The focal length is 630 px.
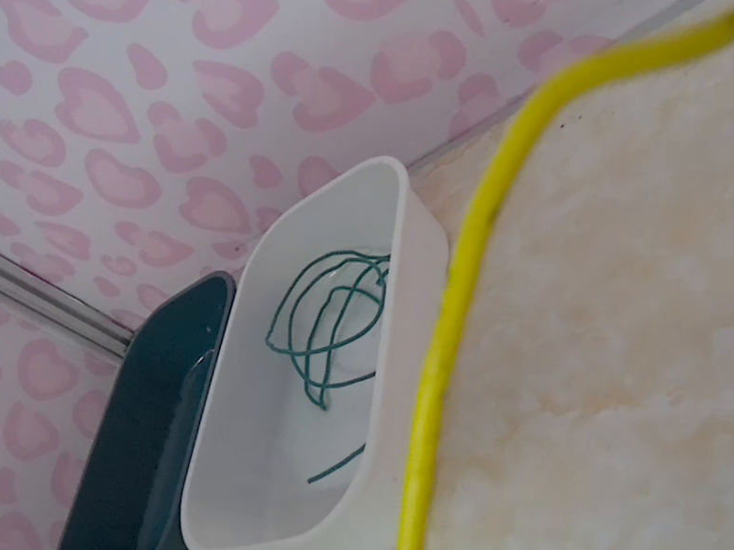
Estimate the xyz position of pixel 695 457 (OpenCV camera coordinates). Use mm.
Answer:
(136, 72, 253)

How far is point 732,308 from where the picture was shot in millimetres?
276

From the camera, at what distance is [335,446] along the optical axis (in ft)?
1.337

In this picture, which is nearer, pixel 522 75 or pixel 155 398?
pixel 522 75

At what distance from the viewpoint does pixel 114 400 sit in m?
0.546

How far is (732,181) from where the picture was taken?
31.0 centimetres

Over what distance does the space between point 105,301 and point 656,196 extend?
665 millimetres

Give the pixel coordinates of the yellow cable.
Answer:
(438, 366)

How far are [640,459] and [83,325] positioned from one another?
715 mm

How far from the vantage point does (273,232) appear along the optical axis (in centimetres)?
48.7

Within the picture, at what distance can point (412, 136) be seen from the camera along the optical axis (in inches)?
21.20

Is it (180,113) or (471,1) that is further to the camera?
(180,113)

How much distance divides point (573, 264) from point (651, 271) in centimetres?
4.6

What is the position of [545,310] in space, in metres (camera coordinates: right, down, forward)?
(0.099, 0.020, 0.349)

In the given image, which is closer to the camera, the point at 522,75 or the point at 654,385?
the point at 654,385

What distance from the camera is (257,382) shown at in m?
0.453

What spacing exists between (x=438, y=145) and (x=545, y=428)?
29.1cm

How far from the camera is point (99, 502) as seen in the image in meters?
0.502
